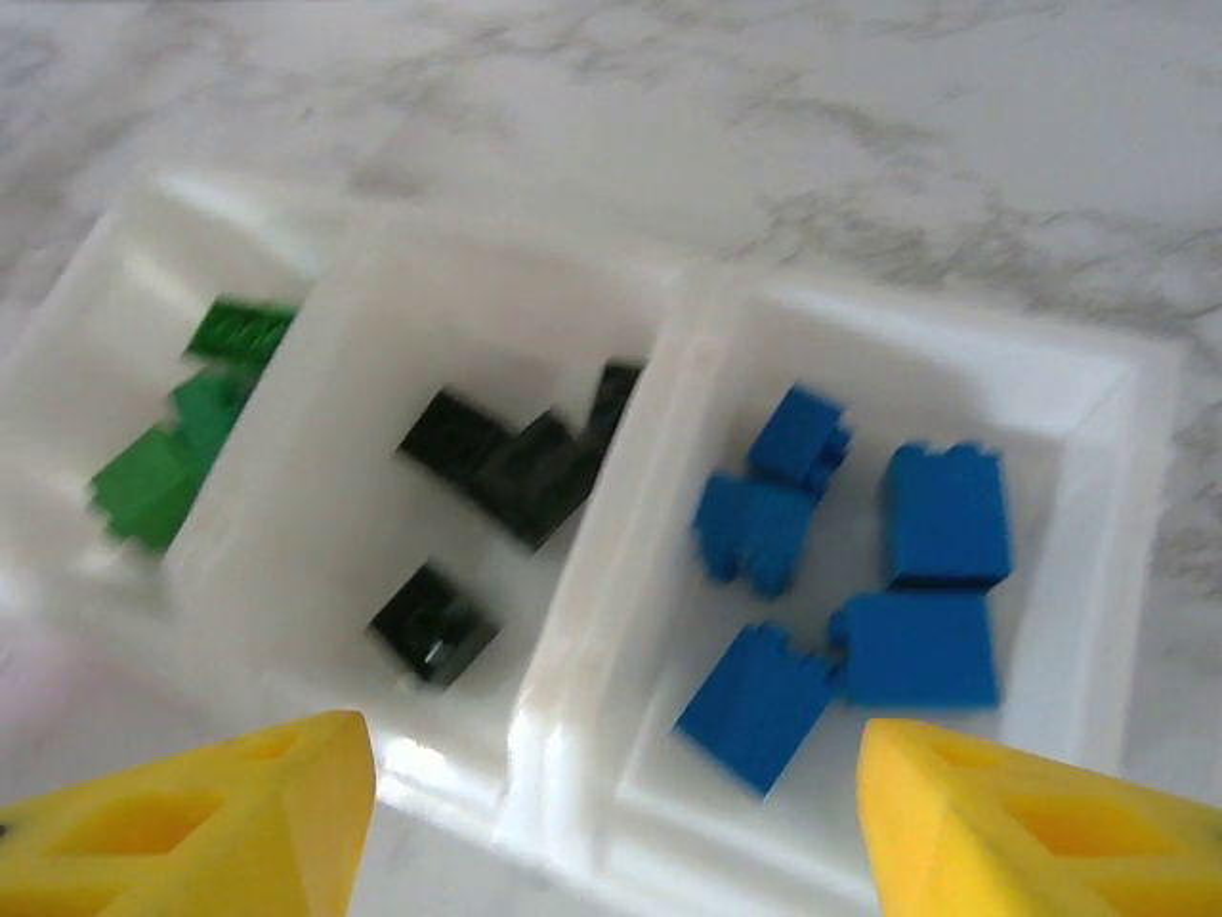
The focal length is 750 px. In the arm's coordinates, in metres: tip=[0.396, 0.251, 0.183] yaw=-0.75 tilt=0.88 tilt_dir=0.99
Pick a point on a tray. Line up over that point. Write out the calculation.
Tray: pixel (1127, 383)
Going straight down, the gripper lands at: (723, 788)
Offset right in the image ~ 0.113 m
Offset up in the image ~ 0.092 m
Image right, in the arm's axes = (cos(yaw), sin(yaw)) = (cos(-0.75), sin(-0.75)) = (0.732, -0.682)
Image up, in the arm's axes = (-sin(yaw), cos(yaw)) = (0.682, 0.732)
Move = offset right * image right + offset up * image up = 0.113 * (0.732, -0.682) + 0.092 * (0.682, 0.732) = (0.145, -0.010) m
New position = tip + move = (0.396, 0.251) + (0.145, -0.010) = (0.541, 0.241) m
Distance to move = sqrt(0.145**2 + (-0.010)**2) = 0.145 m
Lined up before the move (within 0.02 m)? 0.145 >= 0.02, so no
